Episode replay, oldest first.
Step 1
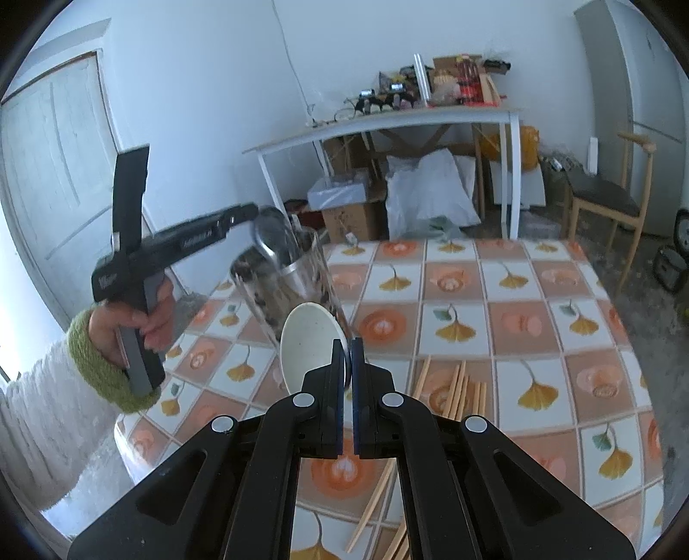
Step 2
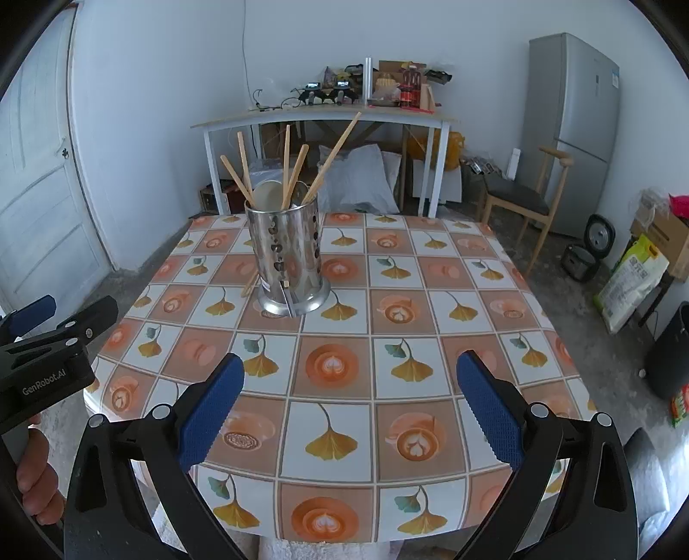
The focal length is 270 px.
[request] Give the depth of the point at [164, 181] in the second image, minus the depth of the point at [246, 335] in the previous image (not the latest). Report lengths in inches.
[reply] 35.9
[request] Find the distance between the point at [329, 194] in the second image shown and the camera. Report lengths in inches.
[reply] 57.2
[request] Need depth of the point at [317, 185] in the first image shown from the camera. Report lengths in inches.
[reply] 52.5
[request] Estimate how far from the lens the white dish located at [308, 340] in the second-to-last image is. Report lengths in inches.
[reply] 5.6
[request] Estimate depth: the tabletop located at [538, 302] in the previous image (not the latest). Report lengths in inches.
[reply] 12.5
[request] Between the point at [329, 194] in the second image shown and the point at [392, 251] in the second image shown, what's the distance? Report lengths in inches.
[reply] 42.2
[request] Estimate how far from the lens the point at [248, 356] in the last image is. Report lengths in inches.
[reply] 12.3
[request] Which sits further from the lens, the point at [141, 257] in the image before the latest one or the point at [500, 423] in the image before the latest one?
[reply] point at [500, 423] in the image before the latest one
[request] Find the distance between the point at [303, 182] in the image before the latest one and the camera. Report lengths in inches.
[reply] 88.5
